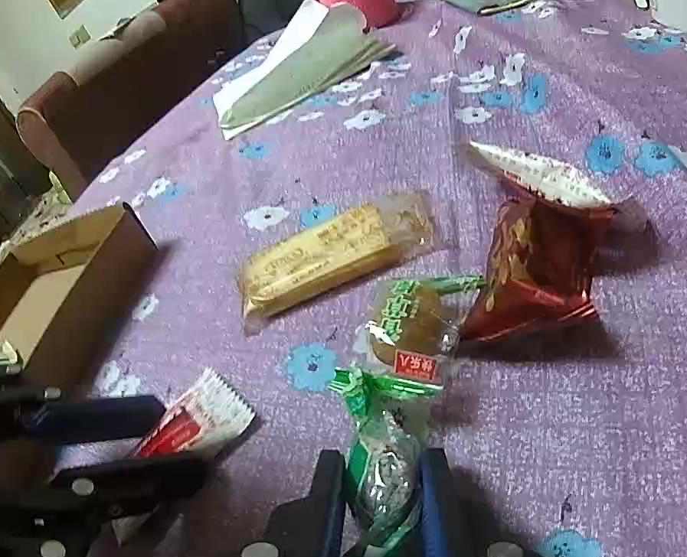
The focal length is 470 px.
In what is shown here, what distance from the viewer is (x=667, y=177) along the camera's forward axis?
14.1 cm

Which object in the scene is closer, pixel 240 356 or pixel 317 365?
pixel 317 365

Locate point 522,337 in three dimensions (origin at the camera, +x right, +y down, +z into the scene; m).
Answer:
(0.058, 0.018, 0.144)

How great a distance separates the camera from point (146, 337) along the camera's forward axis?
232mm

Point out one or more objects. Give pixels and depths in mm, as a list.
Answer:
- green candy (384,467): 108 mm

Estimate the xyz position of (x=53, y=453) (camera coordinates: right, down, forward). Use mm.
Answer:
(-156, 86, 202)

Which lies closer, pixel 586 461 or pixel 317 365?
pixel 586 461

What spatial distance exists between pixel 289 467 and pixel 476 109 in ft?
0.700

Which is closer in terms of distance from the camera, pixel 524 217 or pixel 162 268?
pixel 524 217

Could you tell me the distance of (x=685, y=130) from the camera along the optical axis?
17.9cm

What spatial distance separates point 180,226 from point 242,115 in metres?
0.136

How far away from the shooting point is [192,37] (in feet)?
4.987

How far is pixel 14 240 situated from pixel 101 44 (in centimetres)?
154.1

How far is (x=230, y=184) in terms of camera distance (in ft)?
1.023

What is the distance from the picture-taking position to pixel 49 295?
13.20 inches

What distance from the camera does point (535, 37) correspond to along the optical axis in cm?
31.2

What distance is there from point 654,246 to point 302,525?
0.488 ft

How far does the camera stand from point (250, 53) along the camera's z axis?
624mm
